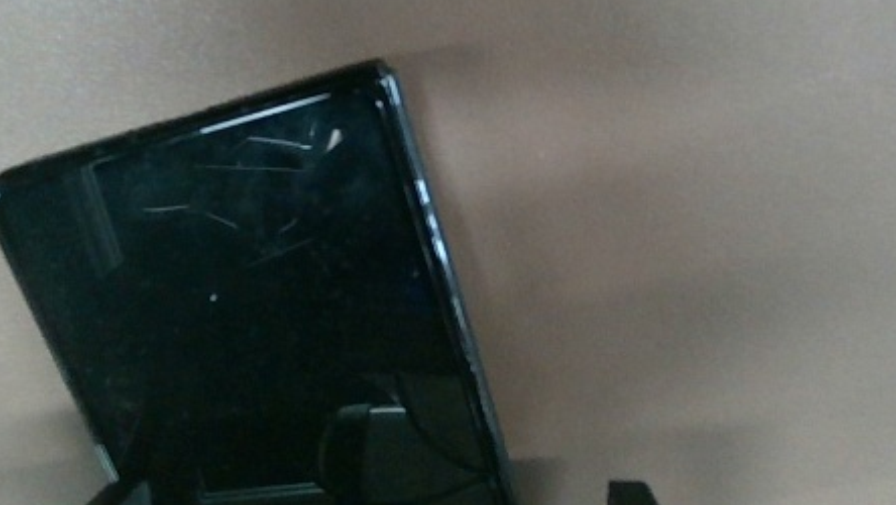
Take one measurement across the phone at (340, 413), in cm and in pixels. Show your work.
Actual span ≈ 6.8 cm
Edge pixels: (128, 478), (480, 372)
Span in the image = √((480 - 128)² + (478 - 372)²) = 368 px
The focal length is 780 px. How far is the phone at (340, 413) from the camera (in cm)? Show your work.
Distance from the camera = focal length · actual span / span in the image = 780 · 6.8 / 368 = 14.4 cm
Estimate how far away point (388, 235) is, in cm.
13.0
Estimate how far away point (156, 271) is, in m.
0.132
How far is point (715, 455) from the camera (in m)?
0.160
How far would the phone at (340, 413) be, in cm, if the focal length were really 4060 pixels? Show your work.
Distance from the camera = focal length · actual span / span in the image = 4060 · 6.8 / 368 = 75.0 cm
